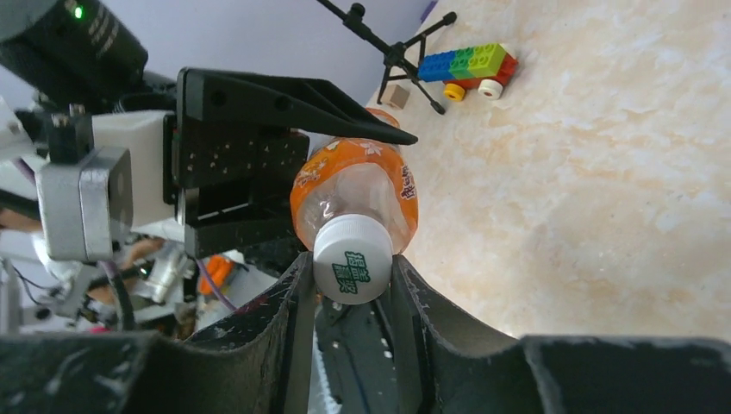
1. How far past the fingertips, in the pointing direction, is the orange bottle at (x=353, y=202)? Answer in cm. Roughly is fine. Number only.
2
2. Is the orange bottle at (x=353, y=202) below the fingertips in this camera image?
no
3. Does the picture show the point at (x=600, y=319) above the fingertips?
no
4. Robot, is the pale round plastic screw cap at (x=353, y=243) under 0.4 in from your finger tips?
no
